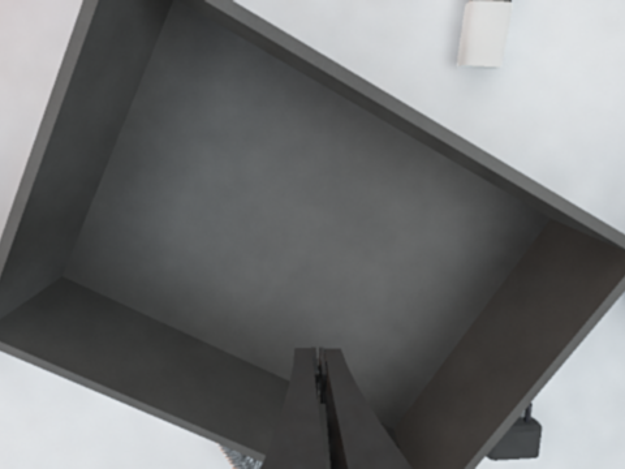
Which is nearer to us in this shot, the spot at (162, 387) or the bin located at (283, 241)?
the spot at (162, 387)
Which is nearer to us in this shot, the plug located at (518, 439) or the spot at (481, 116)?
the spot at (481, 116)
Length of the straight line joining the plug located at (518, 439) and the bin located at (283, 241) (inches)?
approximately 8.4 inches
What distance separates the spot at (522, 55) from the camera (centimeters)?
approximately 22.6 centimeters
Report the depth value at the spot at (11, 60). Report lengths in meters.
approximately 0.220 meters
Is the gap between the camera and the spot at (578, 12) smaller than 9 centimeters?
no
